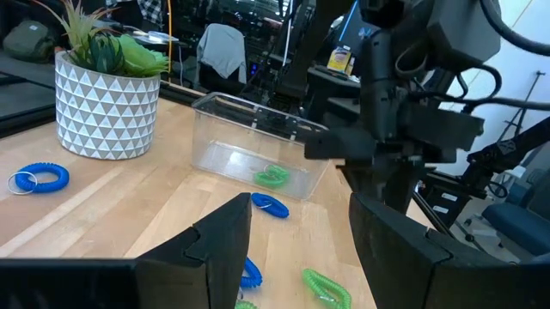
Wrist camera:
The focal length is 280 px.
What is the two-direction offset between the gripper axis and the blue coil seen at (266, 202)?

Left by 2.7 cm and down by 15.0 cm.

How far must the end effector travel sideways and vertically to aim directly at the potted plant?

Left by 23.0 cm and up by 4.2 cm.

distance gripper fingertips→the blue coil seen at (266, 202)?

31.4 cm.

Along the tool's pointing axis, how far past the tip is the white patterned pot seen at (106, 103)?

27.1 cm.

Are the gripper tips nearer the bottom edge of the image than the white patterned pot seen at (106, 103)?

Yep.

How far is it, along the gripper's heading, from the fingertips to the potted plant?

28.0 cm.

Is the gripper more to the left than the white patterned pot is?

Nope.

